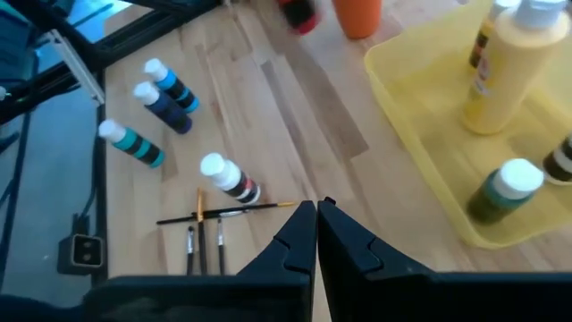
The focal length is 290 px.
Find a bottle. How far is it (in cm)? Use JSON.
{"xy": [531, 25], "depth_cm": 21.6}
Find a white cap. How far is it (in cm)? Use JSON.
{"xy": [519, 178], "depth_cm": 21.6}
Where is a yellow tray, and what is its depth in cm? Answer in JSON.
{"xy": [420, 72], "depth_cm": 39.6}
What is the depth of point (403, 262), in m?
0.061
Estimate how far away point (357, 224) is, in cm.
8.1
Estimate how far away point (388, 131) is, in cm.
37.3
